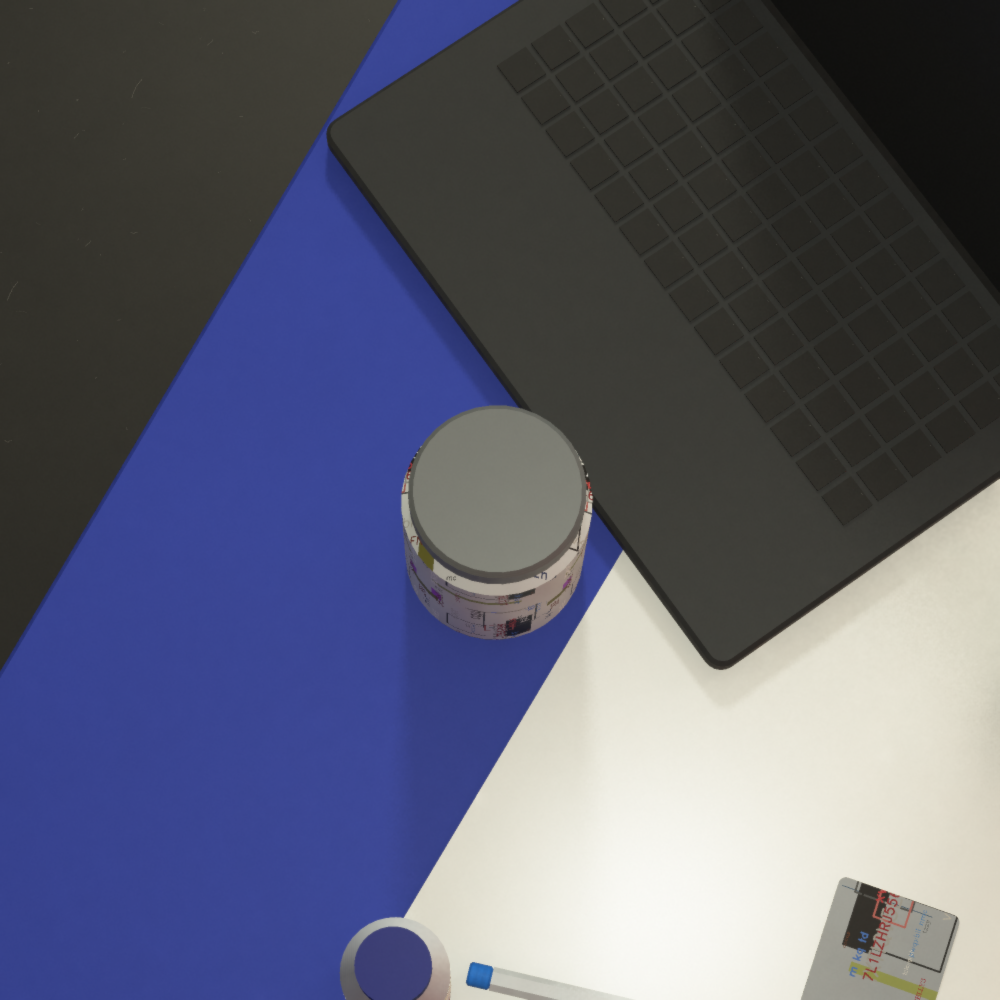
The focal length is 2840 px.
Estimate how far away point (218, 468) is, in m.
1.261
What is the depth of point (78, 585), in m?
1.247
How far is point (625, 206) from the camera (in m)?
1.278
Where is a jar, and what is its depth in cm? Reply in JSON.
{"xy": [495, 521], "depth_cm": 113.7}
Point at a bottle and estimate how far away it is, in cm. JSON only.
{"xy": [395, 963], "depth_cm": 109.7}
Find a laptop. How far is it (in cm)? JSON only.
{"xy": [721, 270], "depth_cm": 127.1}
